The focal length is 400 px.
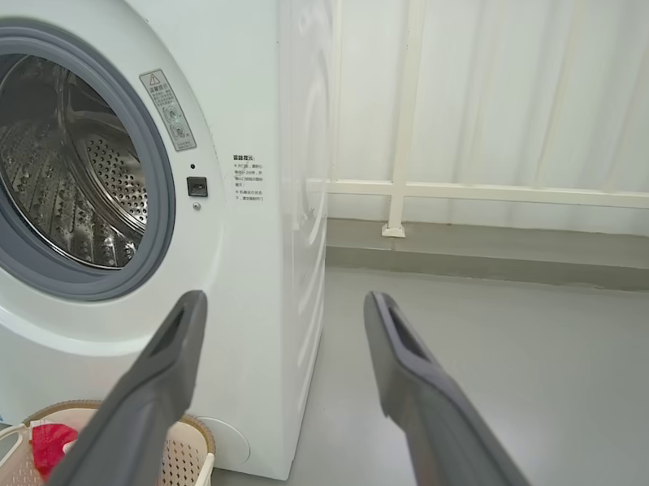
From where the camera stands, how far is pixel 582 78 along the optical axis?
3.771ft

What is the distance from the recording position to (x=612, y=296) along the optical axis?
3.815 feet

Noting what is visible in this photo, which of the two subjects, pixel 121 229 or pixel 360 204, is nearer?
pixel 121 229

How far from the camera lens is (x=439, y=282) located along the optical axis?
1.200 metres

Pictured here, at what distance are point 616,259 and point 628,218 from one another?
0.554ft

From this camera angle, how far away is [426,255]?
123.8cm

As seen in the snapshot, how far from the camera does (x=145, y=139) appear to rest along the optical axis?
39.3 centimetres

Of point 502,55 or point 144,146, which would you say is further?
point 502,55

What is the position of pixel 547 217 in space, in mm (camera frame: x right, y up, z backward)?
(709, 85, -1368)

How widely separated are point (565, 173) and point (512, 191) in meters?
0.184

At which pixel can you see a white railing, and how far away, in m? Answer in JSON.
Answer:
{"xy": [484, 191], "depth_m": 1.230}

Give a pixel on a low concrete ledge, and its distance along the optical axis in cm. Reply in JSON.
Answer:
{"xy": [525, 255], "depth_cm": 127.9}

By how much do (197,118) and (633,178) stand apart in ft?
4.377

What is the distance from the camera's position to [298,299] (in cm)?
52.8

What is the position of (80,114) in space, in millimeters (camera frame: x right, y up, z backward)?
(-453, 240, -683)

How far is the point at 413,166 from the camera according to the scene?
1.291m

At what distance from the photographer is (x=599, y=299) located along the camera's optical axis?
114.3cm

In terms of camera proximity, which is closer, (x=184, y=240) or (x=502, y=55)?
(x=184, y=240)

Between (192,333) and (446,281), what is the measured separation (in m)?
1.188
